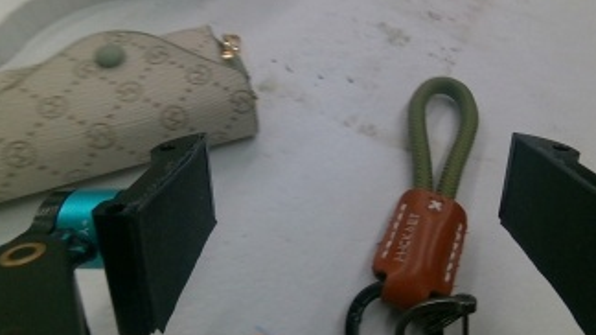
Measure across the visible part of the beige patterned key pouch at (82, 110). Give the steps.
Real span ≈ 4.7 cm
Edge pixels: (66, 50), (99, 174)
Apparent span = √((99 − 66)² + (174 − 50)²) = 128 px
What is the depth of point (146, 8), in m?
0.22
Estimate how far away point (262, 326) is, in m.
0.12
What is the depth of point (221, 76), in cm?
14.6
